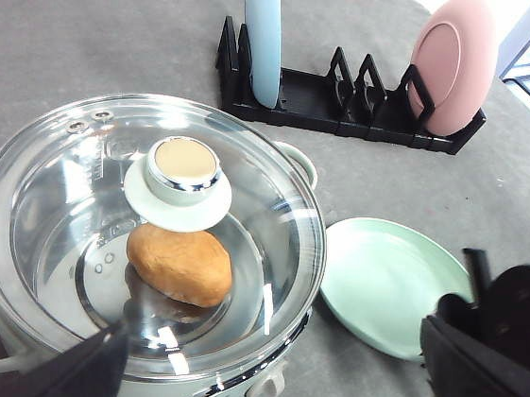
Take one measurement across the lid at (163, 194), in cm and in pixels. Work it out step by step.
Actual span ≈ 20.1 cm
Opposite edges: (119, 318), (196, 103)
Apparent span = √((196 − 119)² + (318 − 103)²) = 228 px
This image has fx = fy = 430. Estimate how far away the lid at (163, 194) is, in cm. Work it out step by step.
Distance from the camera = focal length × actual span / apparent span = 430 × 20.1 / 228 = 37.9 cm
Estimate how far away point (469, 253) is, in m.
0.360
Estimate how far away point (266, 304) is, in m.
0.399
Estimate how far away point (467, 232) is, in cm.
63.3
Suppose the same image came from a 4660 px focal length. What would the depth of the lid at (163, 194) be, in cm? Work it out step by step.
Distance from the camera = focal length × actual span / apparent span = 4660 × 20.1 / 228 = 410.8 cm
